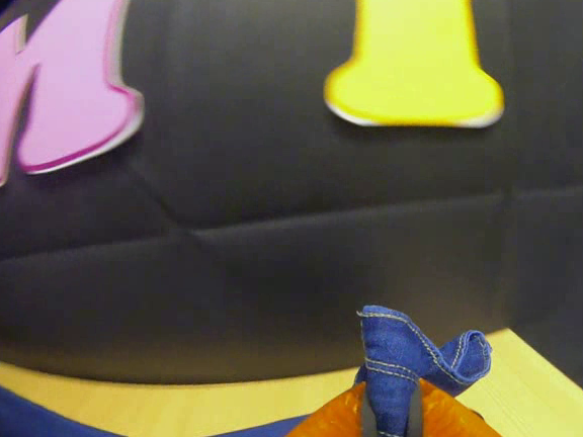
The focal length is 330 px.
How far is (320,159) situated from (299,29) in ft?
0.57

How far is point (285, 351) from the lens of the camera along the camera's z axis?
382 millimetres

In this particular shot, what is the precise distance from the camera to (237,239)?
341 millimetres

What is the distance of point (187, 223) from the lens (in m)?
0.33

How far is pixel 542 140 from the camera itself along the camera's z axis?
335 millimetres

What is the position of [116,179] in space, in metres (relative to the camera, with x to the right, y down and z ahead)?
(-0.191, -0.049, 0.310)

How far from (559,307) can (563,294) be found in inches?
1.09

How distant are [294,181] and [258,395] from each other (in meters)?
0.32

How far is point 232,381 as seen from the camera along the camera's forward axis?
1.281 feet

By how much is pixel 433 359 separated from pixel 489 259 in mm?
321

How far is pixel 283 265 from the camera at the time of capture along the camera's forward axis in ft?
1.15

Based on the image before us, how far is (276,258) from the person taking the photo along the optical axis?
34.8cm

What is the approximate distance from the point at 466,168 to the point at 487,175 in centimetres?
3.5

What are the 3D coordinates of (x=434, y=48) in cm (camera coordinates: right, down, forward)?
(15.0, -23.9, 31.2)

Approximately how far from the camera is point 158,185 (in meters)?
0.32

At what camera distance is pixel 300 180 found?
0.34 metres

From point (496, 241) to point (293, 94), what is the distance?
0.34 metres

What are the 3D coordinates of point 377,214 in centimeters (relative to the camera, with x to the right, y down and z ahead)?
(9.3, -0.5, 34.6)
